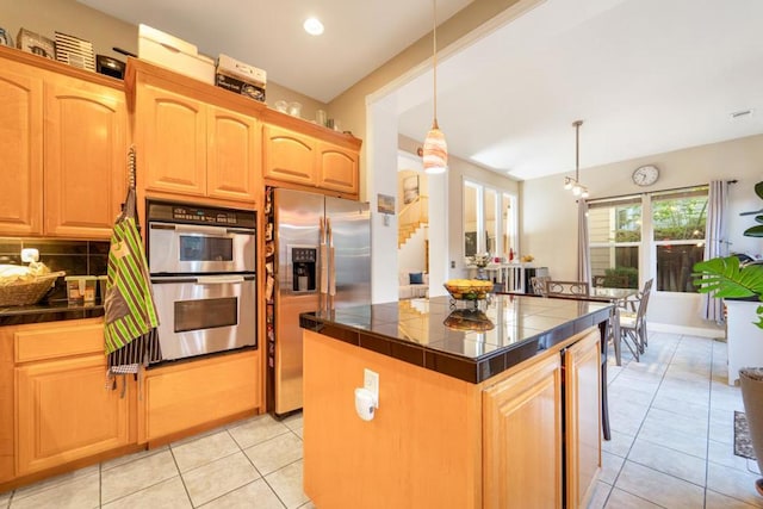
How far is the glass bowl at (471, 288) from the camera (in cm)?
161.7
